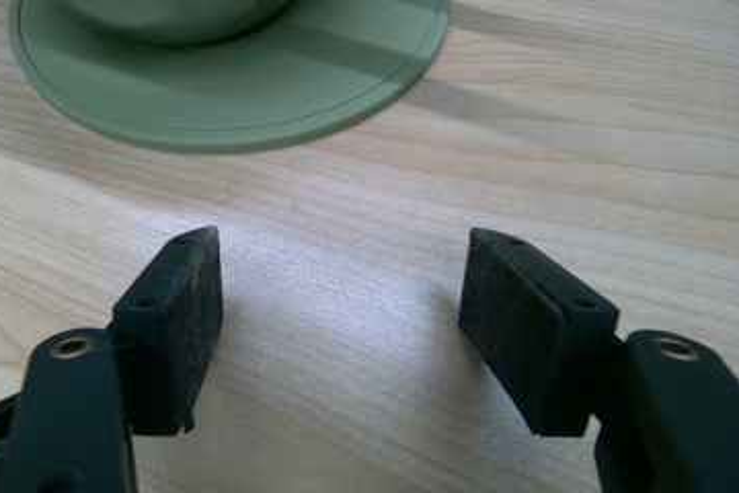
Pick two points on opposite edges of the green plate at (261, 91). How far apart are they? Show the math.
True span ≈ 12.8 cm
Opposite edges: (27, 76), (421, 76)
Span in pixels = 421 - 27 = 394 px
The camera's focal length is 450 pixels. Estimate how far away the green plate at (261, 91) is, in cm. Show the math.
Distance from the camera = focal length · true span / span in pixels = 450 · 12.8 / 394 = 14.6 cm
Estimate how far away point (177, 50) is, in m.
0.146
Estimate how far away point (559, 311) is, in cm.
6.5
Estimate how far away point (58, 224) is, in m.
0.119
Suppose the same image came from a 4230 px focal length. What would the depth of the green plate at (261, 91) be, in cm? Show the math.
Distance from the camera = focal length · true span / span in pixels = 4230 · 12.8 / 394 = 137.4 cm
